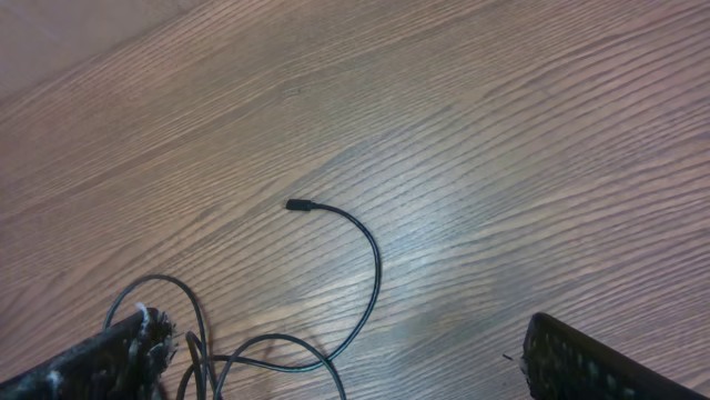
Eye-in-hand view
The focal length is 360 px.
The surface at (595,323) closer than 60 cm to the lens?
yes
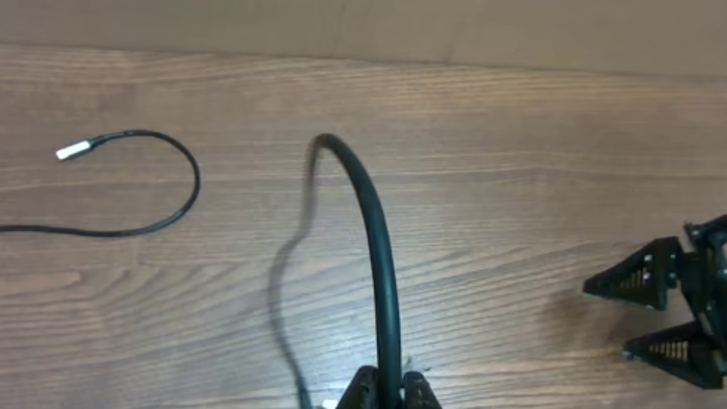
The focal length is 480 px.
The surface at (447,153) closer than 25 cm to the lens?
no
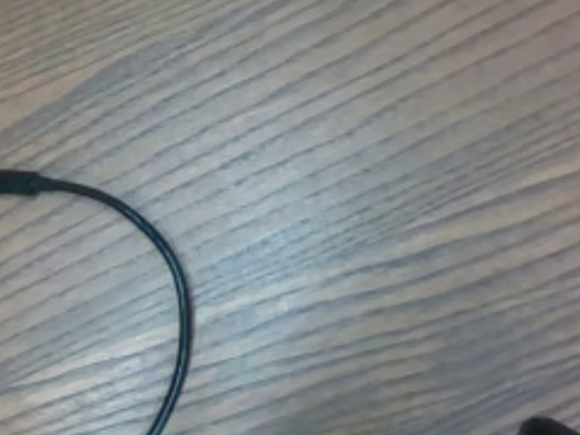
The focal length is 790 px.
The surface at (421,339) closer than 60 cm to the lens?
yes
